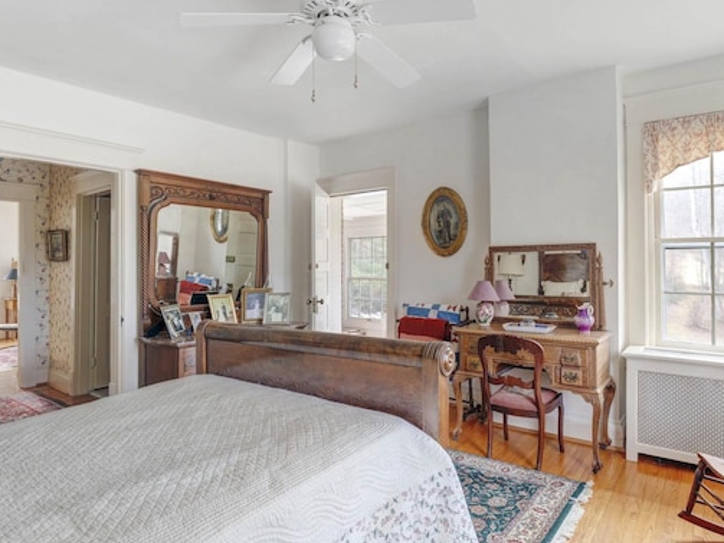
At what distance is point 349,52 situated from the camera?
6.42ft

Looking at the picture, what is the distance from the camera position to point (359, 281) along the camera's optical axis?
6930 mm

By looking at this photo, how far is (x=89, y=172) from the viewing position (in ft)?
13.9

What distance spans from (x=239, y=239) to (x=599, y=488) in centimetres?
349

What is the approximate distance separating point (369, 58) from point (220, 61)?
3.98ft

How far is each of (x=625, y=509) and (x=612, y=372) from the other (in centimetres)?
99

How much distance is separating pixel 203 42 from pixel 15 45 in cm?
112

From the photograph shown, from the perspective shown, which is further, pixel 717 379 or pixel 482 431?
pixel 482 431

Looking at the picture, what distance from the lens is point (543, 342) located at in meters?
2.65

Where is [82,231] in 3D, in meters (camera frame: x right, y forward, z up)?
(-2.70, 4.50, 0.39)

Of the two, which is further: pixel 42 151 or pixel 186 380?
pixel 42 151

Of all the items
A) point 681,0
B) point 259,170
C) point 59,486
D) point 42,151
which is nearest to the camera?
point 59,486

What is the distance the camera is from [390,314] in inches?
168

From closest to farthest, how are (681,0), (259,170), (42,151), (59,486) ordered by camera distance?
(59,486), (681,0), (42,151), (259,170)

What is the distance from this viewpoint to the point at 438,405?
1.53 meters

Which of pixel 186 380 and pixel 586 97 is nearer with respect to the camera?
pixel 186 380

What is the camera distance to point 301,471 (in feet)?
3.80

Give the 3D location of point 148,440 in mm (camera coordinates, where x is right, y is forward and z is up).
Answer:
(-662, 1415, -530)

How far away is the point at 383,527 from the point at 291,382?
2.64 ft

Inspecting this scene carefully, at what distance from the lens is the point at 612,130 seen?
109 inches

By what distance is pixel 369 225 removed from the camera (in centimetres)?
676

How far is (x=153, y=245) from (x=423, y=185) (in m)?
2.37

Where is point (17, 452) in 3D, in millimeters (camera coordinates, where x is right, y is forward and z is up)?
(-1003, 1361, -535)
